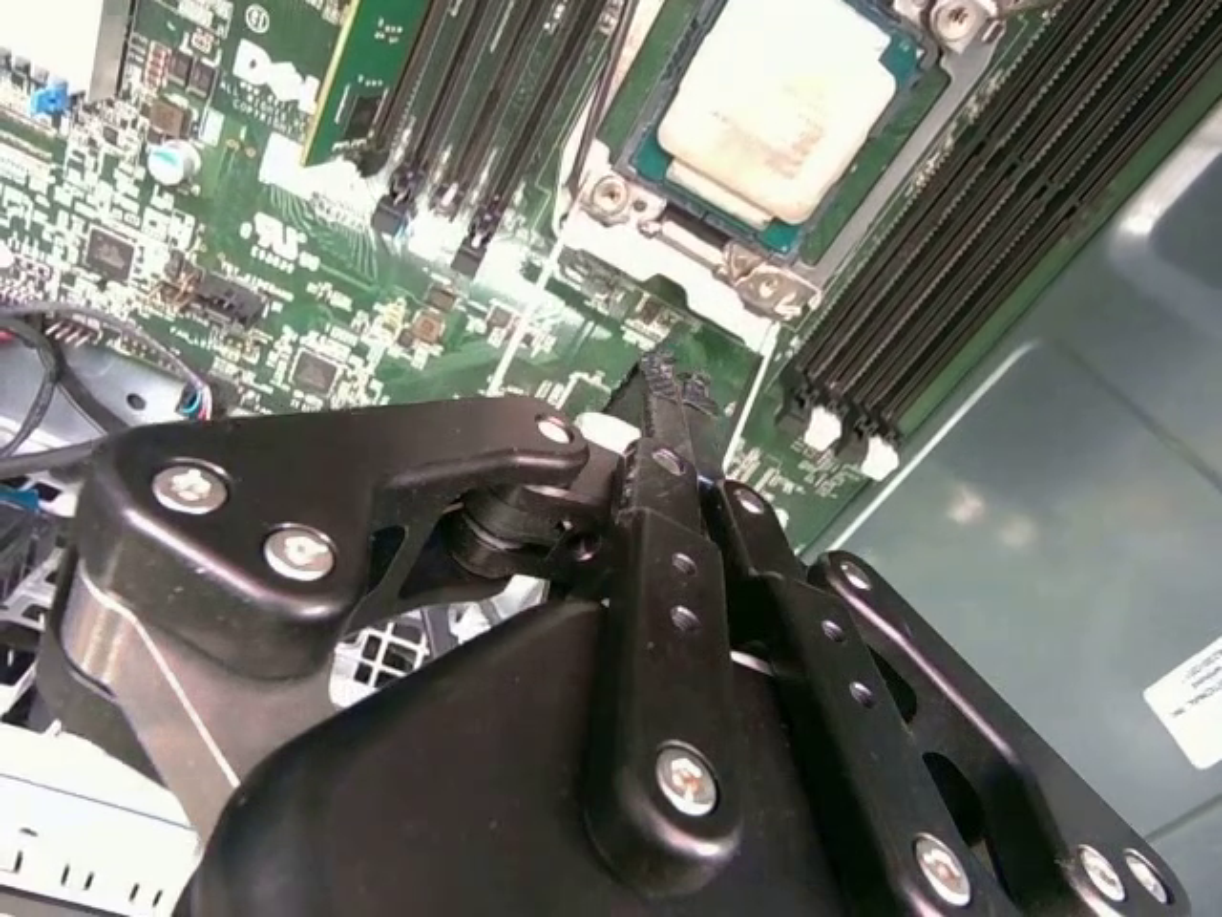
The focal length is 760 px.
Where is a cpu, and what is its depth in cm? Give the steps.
Pixel: (793, 106)
Endpoints: (699, 49), (859, 146)
Size in the image = √((859 - 699)² + (146 - 49)²) = 187 px
True size ≈ 4.3 cm
Depth = focal length × true size / size in the image = 760 × 4.3 / 187 = 17.5 cm
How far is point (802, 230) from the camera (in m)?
0.189
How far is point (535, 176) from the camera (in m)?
0.185
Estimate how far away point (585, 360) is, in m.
0.214
